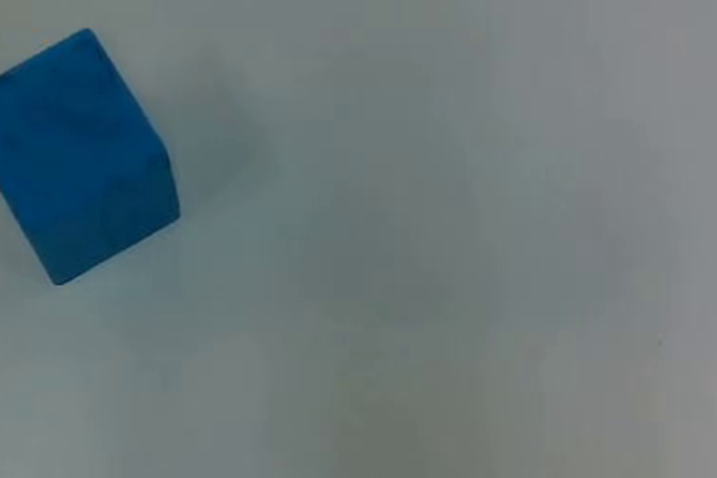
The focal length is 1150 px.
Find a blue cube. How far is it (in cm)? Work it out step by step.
Location: (72, 182)
Endpoints: (21, 63), (127, 246)
Size in pixels = sqrt((127 - 21)^2 + (246 - 63)^2) = 211 px
True size ≈ 6.7 cm
Distance from the camera = focal length * true size / size in pixels = 1150 * 6.7 / 211 = 36.5 cm
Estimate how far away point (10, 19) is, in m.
0.418
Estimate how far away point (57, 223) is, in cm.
34.7
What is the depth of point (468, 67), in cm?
40.3
